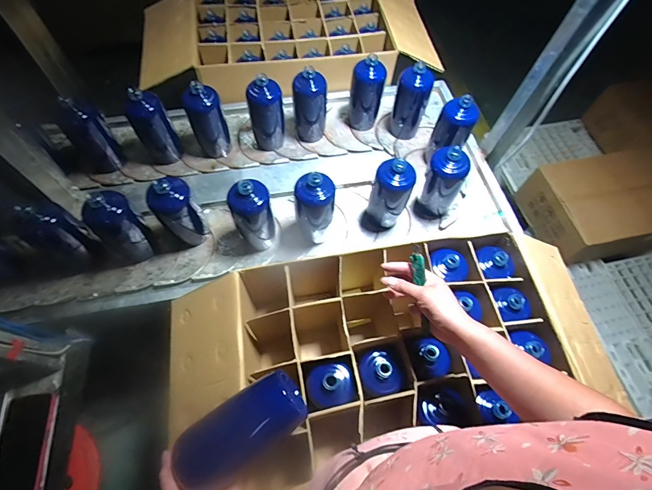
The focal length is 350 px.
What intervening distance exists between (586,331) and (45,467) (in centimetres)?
100.7

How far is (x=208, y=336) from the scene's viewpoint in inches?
24.48

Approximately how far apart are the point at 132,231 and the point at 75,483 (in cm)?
61.0

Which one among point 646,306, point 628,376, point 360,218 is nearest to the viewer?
point 360,218

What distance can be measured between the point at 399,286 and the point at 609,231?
129.7 centimetres

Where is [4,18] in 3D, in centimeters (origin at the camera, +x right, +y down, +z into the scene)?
(-61.1, -43.1, 66.1)

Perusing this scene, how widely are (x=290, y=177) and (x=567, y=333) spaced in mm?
646

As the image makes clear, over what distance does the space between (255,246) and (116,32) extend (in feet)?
6.01

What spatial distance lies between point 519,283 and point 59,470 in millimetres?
901

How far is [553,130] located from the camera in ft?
5.77

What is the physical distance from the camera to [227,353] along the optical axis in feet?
1.92

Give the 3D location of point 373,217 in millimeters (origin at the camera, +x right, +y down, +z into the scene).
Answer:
(111, -63, 804)

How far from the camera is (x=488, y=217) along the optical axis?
85.0cm

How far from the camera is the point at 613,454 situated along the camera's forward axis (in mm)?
217

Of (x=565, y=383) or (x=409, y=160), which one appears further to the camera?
(x=409, y=160)

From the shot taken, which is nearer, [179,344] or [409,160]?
[179,344]

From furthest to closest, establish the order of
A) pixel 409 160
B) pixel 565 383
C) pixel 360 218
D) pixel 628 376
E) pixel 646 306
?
1. pixel 646 306
2. pixel 628 376
3. pixel 409 160
4. pixel 360 218
5. pixel 565 383

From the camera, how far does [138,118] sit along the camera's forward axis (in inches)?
29.55

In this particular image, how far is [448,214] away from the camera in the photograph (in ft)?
2.73

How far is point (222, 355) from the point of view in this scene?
0.59 m

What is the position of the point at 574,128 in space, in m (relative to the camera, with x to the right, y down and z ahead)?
(1.271, -0.594, 1.777)

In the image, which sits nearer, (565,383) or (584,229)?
(565,383)

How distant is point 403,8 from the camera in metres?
1.09
